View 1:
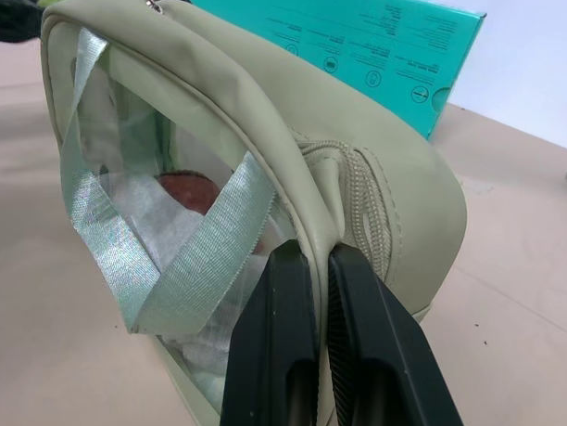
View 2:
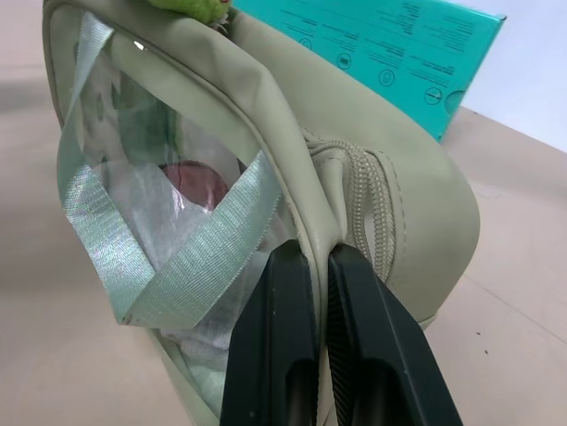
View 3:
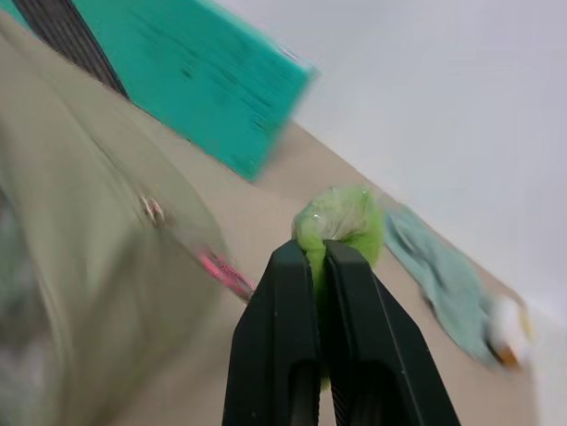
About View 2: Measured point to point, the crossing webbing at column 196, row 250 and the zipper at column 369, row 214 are 5 centimetres apart.
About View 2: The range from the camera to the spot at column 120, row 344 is 20 centimetres.
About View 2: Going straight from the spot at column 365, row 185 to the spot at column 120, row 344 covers 17 centimetres.
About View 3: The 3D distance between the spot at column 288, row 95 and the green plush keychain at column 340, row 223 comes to 34 centimetres.
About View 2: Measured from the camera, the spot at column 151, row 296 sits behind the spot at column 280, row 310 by 5 centimetres.
